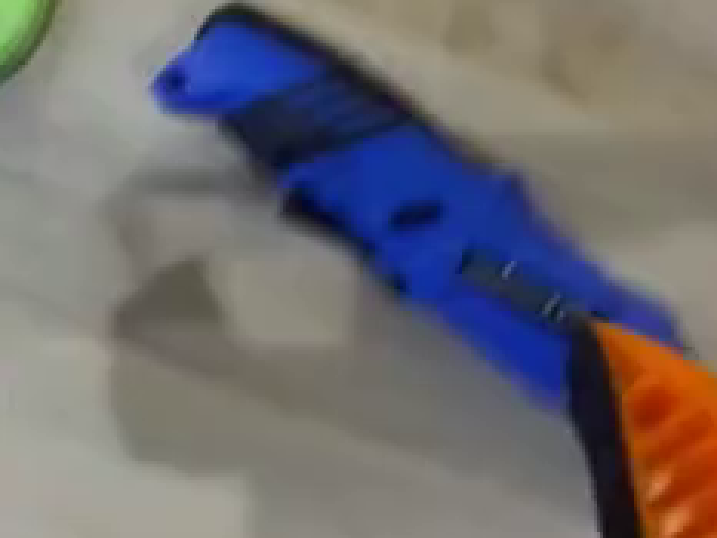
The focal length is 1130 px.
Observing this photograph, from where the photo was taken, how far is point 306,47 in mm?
348

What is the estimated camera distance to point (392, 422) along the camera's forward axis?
0.388 metres

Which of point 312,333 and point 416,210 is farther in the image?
point 312,333

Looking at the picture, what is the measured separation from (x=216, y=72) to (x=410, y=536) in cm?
17.3

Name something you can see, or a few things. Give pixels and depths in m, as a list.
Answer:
- screwdriver (404, 207): 0.345 m

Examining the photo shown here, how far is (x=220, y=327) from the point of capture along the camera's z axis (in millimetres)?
381

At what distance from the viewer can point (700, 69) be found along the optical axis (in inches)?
15.42

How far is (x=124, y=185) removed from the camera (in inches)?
14.75

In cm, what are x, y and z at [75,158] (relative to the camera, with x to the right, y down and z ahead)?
(-9.5, -3.7, 37.2)

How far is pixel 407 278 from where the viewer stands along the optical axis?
1.144ft

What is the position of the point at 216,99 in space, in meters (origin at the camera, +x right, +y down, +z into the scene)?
(-0.043, -0.052, 0.342)

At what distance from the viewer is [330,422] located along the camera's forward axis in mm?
386

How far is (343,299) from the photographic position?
0.384 metres

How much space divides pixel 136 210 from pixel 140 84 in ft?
0.138

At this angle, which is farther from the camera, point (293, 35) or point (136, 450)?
point (136, 450)

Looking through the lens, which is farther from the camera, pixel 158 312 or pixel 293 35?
pixel 158 312

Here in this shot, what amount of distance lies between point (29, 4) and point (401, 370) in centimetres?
17.1

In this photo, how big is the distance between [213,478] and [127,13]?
0.160m
